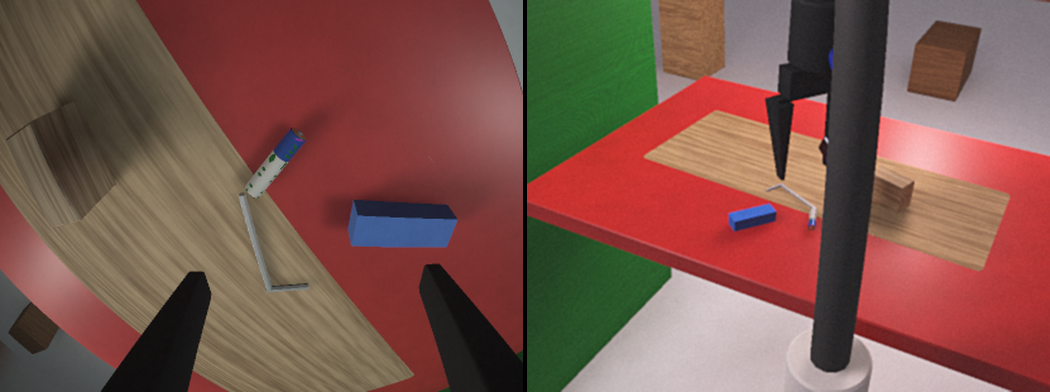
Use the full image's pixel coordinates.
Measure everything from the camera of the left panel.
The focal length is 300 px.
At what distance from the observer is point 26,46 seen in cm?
14.9

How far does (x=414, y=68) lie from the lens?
0.431 ft

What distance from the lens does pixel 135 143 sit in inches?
6.89

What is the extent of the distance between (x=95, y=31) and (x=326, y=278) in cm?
22.3

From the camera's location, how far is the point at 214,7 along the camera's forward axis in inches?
5.14

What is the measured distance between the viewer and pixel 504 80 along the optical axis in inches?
4.84

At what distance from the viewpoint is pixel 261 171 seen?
0.535 ft

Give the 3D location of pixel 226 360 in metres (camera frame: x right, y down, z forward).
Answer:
(-0.043, 0.178, 0.296)

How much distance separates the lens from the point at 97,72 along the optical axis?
15.5cm

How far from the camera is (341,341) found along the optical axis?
10.06 inches

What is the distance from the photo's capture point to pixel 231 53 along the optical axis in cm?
14.2

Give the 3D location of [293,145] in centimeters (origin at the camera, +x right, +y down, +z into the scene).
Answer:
(1.6, -2.5, 15.2)

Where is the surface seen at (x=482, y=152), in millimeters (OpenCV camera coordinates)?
(133, -25, 148)

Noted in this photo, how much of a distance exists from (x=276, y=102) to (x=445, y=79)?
0.093 m

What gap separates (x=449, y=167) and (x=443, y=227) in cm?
3.7
